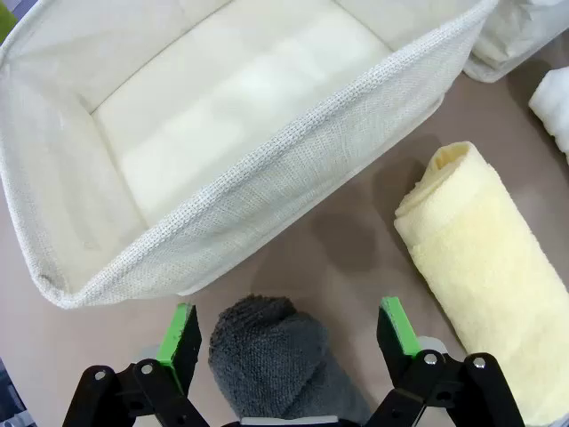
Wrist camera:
Measured point to point, the surface at (323, 293) and the surface at (181, 93) are 211mm apart.
The camera depth at the surface at (323, 293) is 237mm.
The camera is separated from the surface at (59, 357) by 262mm.
